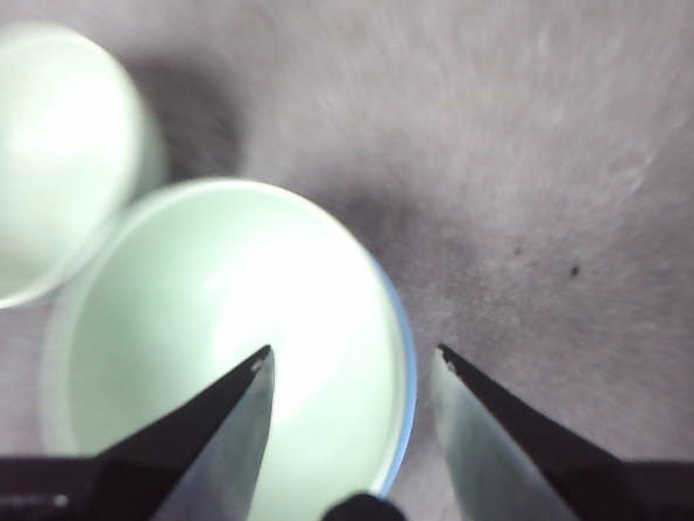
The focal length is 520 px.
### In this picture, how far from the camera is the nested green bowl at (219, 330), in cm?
Approximately 24.0 cm.

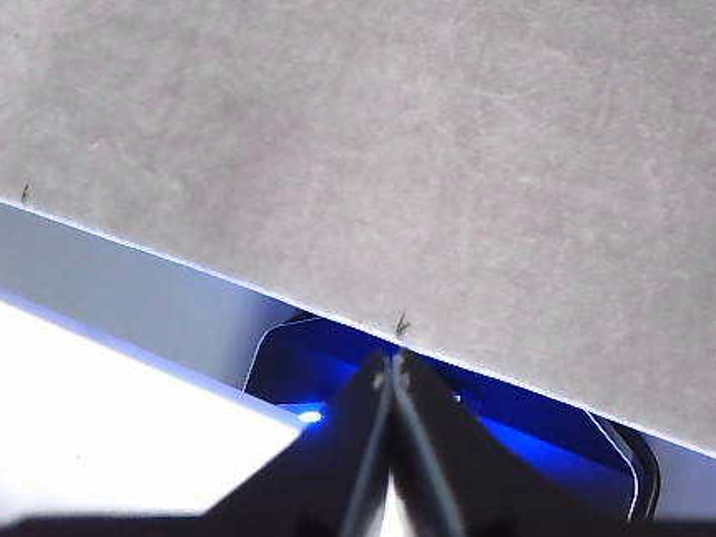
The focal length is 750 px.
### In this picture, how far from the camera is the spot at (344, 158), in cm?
Approximately 33.7 cm.

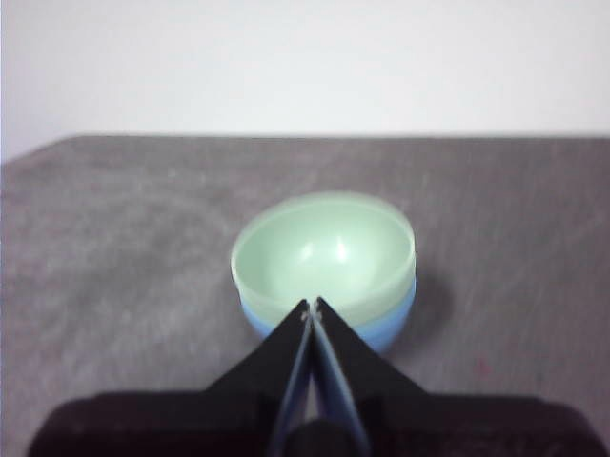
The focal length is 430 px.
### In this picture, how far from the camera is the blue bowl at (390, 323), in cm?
Approximately 28.9 cm.

